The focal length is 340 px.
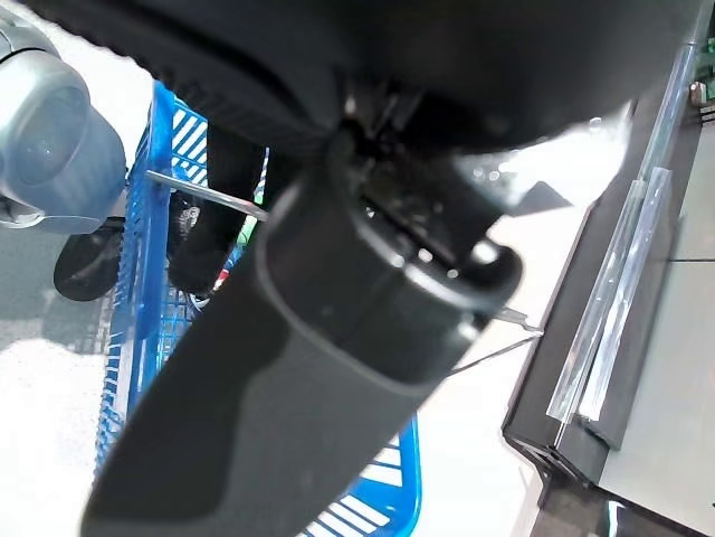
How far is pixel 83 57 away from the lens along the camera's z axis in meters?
0.406

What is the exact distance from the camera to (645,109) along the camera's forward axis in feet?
3.797

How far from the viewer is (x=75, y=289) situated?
15.90 inches

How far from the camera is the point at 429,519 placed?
0.778 meters

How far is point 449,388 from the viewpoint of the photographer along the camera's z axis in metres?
0.797

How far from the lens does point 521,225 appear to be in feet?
3.087

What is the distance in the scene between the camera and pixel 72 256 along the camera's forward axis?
1.293 ft
